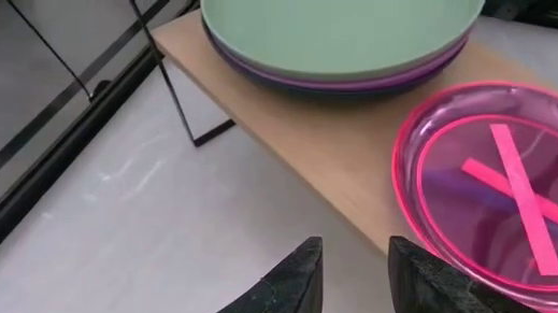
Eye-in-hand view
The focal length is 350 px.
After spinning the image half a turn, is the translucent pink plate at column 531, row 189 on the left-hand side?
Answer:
Yes.
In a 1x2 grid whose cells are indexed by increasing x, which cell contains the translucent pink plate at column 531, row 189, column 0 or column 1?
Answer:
Column 1.
